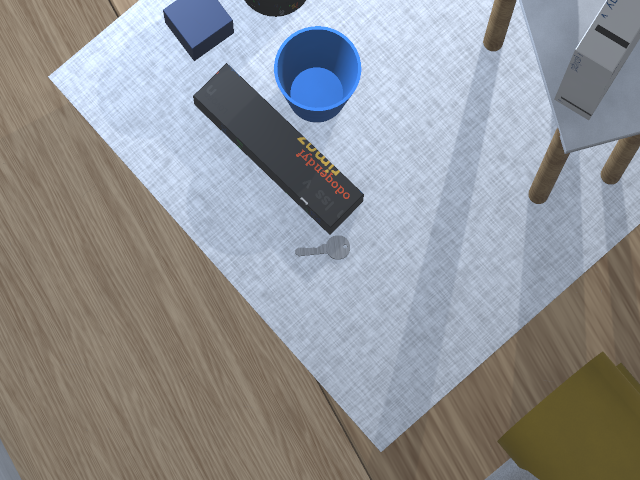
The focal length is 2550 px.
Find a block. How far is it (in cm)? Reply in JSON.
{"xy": [198, 24], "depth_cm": 241.0}
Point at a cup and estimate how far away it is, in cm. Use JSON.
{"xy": [317, 72], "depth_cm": 244.8}
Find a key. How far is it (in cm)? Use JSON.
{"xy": [328, 248], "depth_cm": 241.7}
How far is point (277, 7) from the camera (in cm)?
242.3
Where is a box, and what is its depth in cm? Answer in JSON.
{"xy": [278, 149], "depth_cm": 239.9}
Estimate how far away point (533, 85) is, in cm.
245.1
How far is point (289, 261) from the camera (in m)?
2.418
